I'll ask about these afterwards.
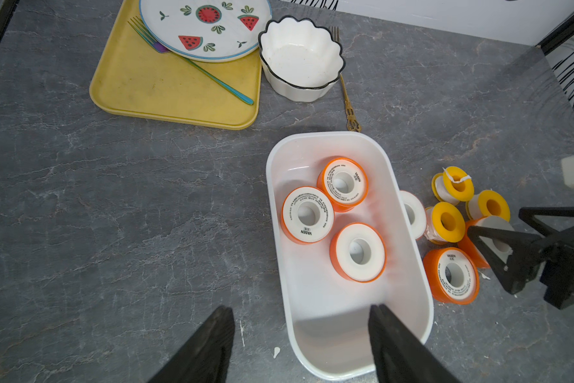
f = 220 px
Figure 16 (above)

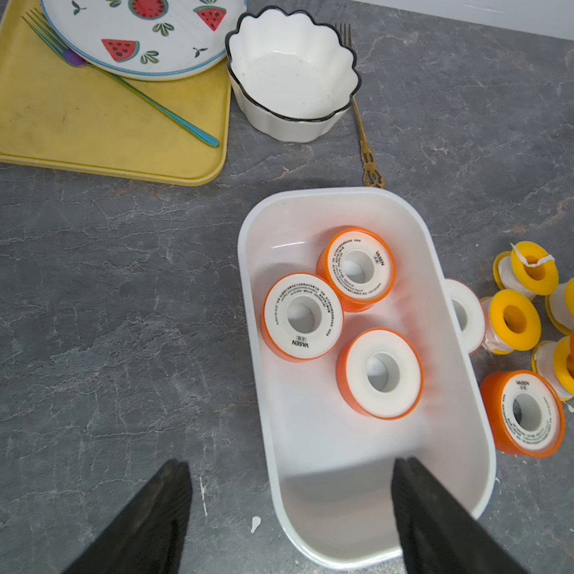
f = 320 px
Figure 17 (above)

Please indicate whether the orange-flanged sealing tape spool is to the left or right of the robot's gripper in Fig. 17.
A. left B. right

B

